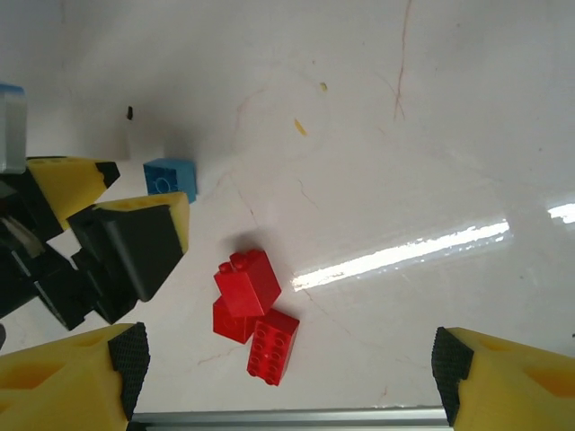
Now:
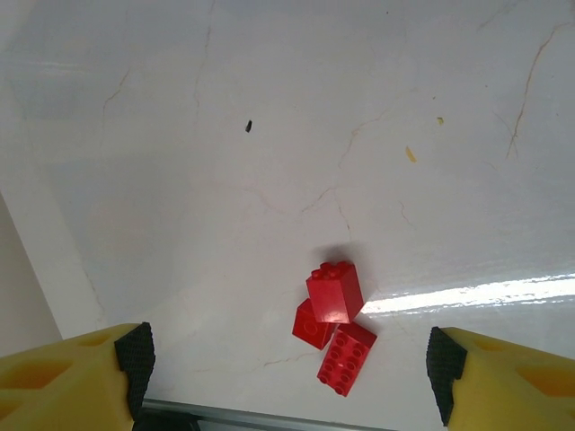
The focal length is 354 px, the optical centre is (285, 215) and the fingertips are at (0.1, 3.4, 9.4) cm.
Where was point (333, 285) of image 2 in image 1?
[241, 278]
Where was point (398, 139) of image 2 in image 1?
[285, 112]
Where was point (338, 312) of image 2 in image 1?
[250, 305]
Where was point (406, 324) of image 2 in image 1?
[325, 305]
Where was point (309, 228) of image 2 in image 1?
[213, 218]
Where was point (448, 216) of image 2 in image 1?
[348, 190]
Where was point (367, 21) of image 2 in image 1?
out of view
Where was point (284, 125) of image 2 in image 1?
[166, 108]
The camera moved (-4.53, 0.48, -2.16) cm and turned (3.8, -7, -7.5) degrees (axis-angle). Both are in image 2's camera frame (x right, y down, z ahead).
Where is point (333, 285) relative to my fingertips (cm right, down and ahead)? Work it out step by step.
In image 1: (241, 278)
Lens distortion: small
Without the rotation = (241, 278) rotated by (-3.8, 7, 7.5) degrees = (275, 298)
Disparity in x = 275 − 333 = -58 px
Pixels from centre = 275 − 285 = -10 px
Depth = (focal length × move right − pixels from centre × move ahead) / disparity = (354 × (-4.53) − (-10) × (-2.16)) / (-58) = (-1603.62 − 21.6) / (-58) = -1625.22 / (-58) = 28.0 cm
Right of the camera = (x − centre x) × depth / focal length = (333 − 285) × 28.0 / 354 = 3.8 cm
Down from the camera = (y − centre y) × depth / focal length = (285 − 215) × 28.0 / 354 = 5.5 cm
From the fingertips = (right, down, depth) − fingertips = (3.8, 5.5, 28.0) − (0.1, 3.4, 9.4) = (3.7, 2.1, 18.6) cm
Would closing now pinch that exact spot? no
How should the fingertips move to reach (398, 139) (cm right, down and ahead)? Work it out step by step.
In image 1: (285, 112)
Lens distortion: small
Without the rotation = (285, 112) rotated by (-3.8, 7, 7.5) degrees = (340, 140)
Disparity in x = 340 − 398 = -58 px
Pixels from centre = 340 − 285 = 55 px
Depth = (focal length × move right − pixels from centre × move ahead) / disparity = (354 × (-4.53) − 55 × (-2.16)) / (-58) = (-1603.62 − (-118.8)) / (-58) = -1484.82 / (-58) = 25.6 cm
Right of the camera = (x − centre x) × depth / focal length = (398 − 285) × 25.6 / 354 = 8.2 cm
Down from the camera = (y − centre y) × depth / focal length = (139 − 215) × 25.6 / 354 = -5.5 cm
From the fingertips = (right, down, depth) − fingertips = (8.2, -5.5, 25.6) − (0.1, 3.4, 9.4) = (8.1, -8.9, 16.2) cm
Would closing now pinch that exact spot? no
